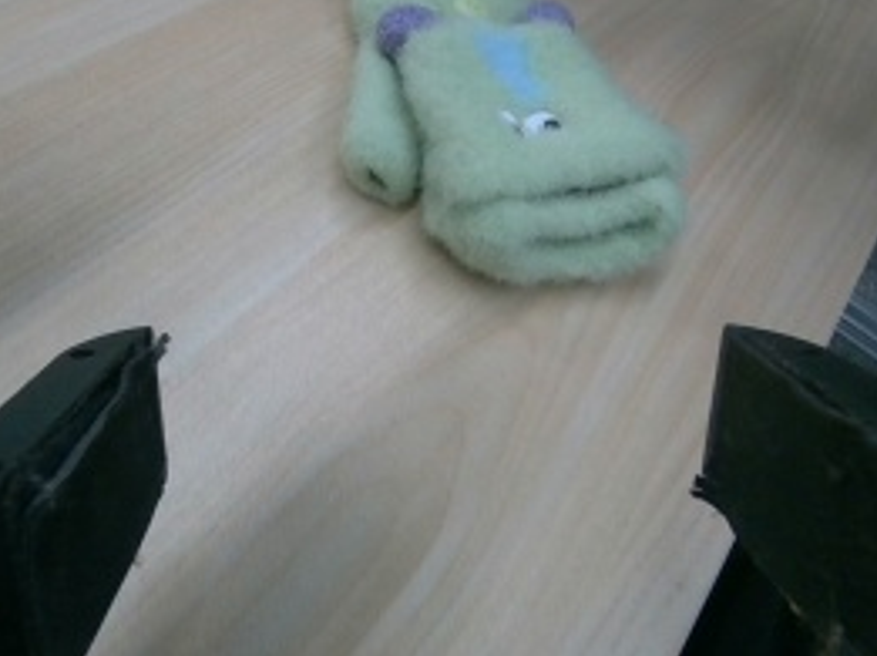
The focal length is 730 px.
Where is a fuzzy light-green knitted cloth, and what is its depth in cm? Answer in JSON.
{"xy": [495, 129], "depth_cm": 17.1}
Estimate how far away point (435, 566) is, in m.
0.138
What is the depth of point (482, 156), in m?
0.166
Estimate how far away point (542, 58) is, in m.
0.193
